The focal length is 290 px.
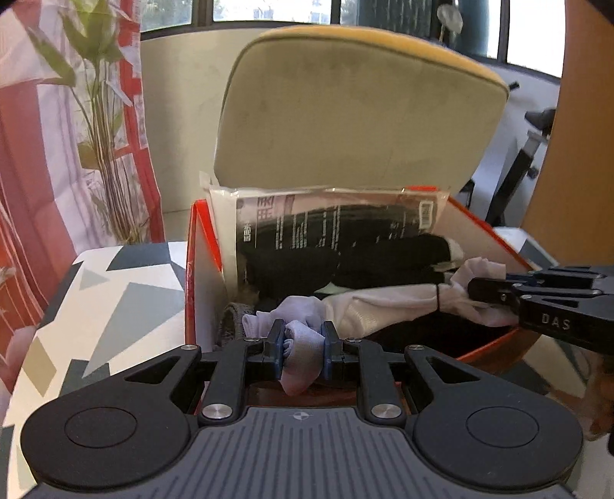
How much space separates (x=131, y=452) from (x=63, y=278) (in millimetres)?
468

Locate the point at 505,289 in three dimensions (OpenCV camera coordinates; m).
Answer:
(0.156, 0.024, 0.178)

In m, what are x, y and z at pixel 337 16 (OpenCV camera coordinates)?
(0.207, -1.410, 1.216)

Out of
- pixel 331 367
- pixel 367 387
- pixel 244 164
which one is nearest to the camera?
pixel 367 387

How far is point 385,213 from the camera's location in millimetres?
286

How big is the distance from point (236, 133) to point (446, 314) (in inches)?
12.63

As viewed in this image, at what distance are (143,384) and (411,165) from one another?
414 millimetres

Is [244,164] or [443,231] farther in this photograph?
[244,164]

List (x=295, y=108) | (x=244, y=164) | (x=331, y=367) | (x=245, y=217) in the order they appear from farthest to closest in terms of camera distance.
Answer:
(x=244, y=164) → (x=295, y=108) → (x=245, y=217) → (x=331, y=367)

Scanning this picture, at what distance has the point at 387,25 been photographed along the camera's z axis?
131.0cm

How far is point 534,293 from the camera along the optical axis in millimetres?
148

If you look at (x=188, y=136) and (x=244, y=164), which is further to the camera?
(x=188, y=136)

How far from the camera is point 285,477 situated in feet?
0.133

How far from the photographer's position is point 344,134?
332 millimetres

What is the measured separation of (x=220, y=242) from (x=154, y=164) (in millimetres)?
1439

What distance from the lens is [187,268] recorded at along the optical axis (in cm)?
19.6

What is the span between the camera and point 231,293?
282 mm

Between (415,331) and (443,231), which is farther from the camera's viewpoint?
(443,231)

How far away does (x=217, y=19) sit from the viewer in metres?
1.091

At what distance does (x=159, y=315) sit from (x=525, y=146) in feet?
3.913

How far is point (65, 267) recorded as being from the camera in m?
0.357

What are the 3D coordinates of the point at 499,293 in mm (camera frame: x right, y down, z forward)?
(153, 27, 184)

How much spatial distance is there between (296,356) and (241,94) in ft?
0.980
